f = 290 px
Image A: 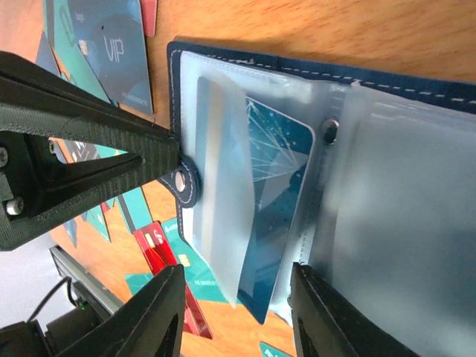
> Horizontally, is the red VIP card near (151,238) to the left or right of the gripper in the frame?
Left.
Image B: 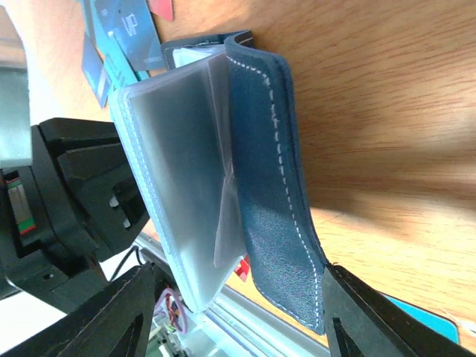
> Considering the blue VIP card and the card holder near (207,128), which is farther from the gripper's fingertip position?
The blue VIP card.
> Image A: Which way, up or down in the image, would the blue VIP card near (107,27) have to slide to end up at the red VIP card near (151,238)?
Down.
